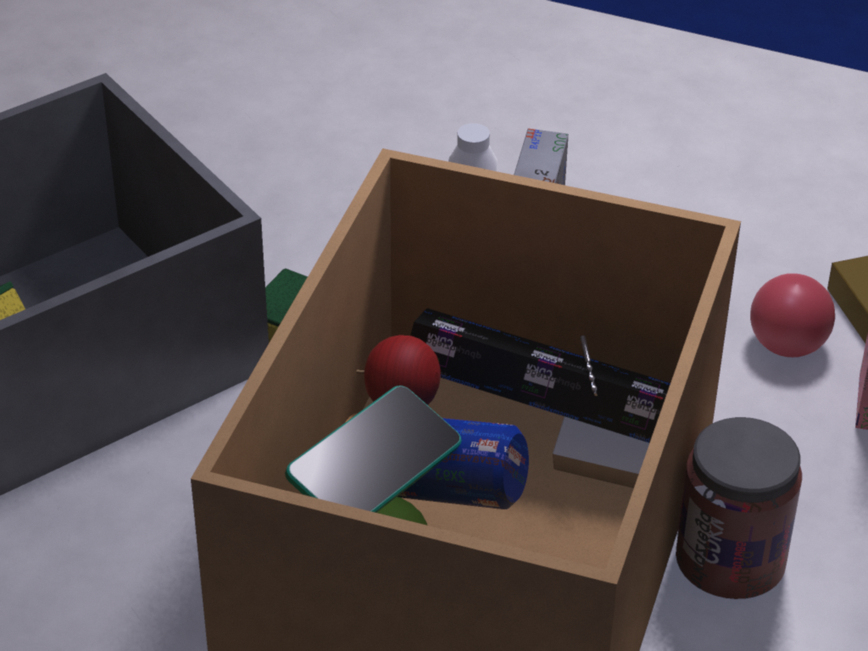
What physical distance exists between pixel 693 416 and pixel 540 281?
0.198 meters

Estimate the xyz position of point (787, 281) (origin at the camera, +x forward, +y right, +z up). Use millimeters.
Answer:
(1780, 310, 38)

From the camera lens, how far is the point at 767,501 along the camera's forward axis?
1.532m

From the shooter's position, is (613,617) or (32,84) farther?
(32,84)

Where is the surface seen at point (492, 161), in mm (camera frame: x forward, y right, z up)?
(1895, 55, 153)

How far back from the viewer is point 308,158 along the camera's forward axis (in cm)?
203.1

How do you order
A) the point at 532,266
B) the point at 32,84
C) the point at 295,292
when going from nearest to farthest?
the point at 532,266 → the point at 295,292 → the point at 32,84

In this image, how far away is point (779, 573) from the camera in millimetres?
1598

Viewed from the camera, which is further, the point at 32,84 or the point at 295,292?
the point at 32,84

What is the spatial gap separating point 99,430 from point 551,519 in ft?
1.266

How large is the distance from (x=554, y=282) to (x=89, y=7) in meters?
0.786

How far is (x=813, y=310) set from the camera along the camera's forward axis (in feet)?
5.797

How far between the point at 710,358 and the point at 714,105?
1.842ft

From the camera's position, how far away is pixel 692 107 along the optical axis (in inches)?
82.81

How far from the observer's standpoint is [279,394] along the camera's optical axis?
1.511 metres

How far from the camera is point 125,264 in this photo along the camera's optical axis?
1900 mm

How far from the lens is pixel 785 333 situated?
177.1cm
